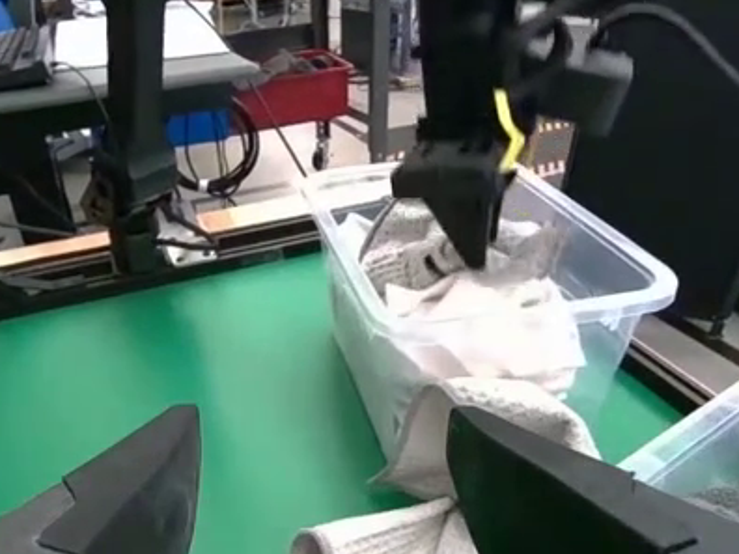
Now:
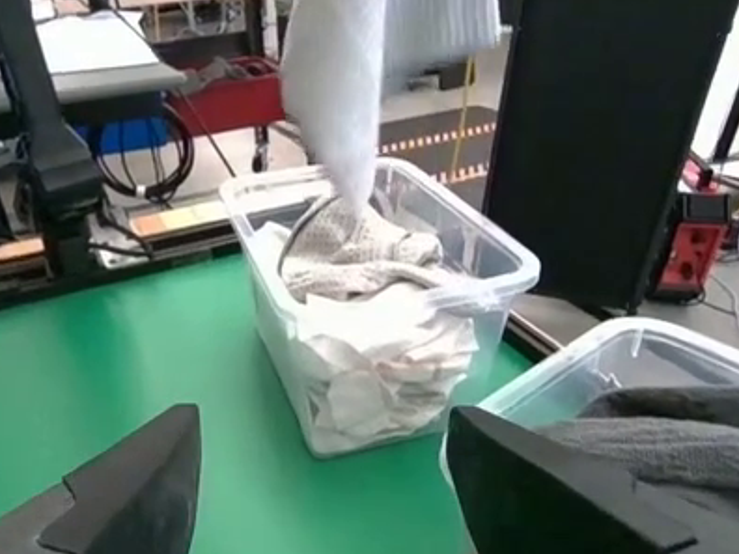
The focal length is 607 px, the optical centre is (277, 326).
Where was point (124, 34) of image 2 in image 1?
[195, 23]
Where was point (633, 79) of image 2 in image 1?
[735, 71]
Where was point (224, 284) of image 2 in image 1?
[297, 286]
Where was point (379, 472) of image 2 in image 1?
hidden
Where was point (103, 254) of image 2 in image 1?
[171, 251]
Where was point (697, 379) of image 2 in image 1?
out of view
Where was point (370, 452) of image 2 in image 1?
hidden
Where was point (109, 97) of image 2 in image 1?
[178, 88]
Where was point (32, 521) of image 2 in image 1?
on the gripper
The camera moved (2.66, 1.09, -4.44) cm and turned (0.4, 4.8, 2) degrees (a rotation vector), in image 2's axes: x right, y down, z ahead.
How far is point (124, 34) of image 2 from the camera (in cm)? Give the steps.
Match in image 1: (195, 23)
Lens distortion: small
Without the rotation = (195, 23) rotated by (-0.4, -4.8, -2) degrees = (132, 28)
Disparity in x = 132 - 124 = 8 px, too small to triangulate
Depth ≈ 125.7 cm
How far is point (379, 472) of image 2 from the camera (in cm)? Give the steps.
Match in image 1: hidden, so can't triangulate
Depth ≈ 48.2 cm
